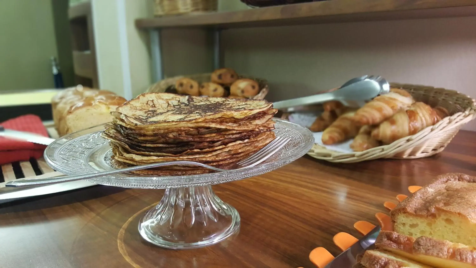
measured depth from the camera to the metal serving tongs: 0.634 m
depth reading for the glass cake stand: 0.424 m
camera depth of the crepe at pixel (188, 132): 0.368 m
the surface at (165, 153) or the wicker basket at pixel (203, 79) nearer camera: the surface at (165, 153)
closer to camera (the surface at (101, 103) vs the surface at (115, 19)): the surface at (101, 103)
